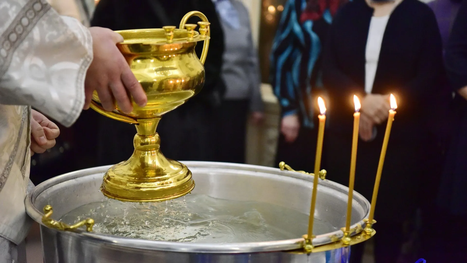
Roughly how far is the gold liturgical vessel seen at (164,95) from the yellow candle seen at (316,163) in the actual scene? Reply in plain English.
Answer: About 0.27 m, straight-line.
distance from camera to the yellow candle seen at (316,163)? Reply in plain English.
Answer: The camera is 1.04 m from the yellow candle seen at (316,163).
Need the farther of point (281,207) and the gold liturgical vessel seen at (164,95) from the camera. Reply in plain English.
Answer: Point (281,207), I'd say.
